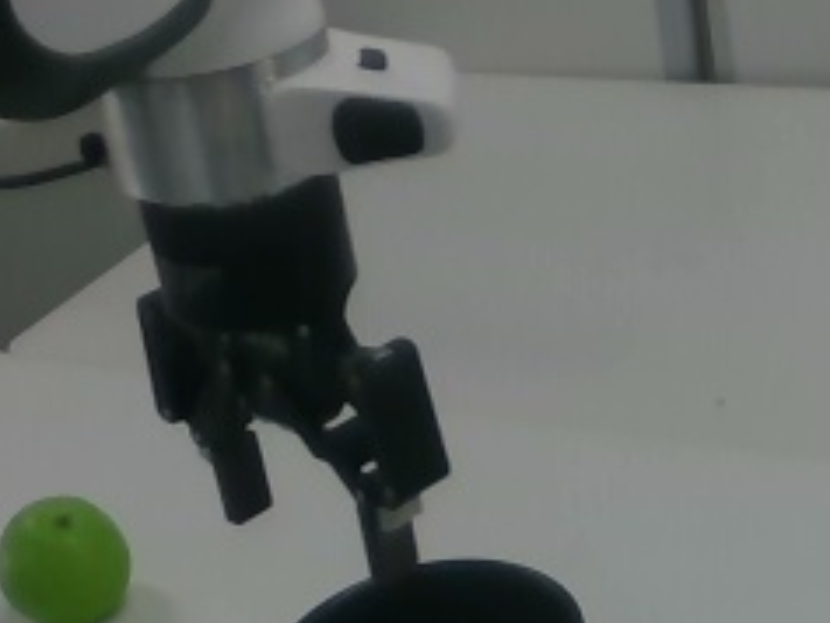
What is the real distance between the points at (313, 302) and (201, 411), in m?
0.10
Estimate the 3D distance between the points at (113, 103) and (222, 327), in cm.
9.1
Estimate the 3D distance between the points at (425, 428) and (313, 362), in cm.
4.9
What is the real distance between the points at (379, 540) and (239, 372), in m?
0.09
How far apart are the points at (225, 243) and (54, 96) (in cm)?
11.0
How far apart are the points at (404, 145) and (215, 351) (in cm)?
13.5
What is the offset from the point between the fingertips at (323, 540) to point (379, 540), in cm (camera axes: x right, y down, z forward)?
2.9, 0.0, -4.5
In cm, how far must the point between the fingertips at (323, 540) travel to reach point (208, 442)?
6.3
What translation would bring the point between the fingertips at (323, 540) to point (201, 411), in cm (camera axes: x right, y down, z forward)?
-4.7, -5.3, -1.8
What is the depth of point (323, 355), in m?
0.81
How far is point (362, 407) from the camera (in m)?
0.80
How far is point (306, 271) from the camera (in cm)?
79.4
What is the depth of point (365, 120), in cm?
76.3
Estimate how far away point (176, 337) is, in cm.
87.0
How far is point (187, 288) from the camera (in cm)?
79.4
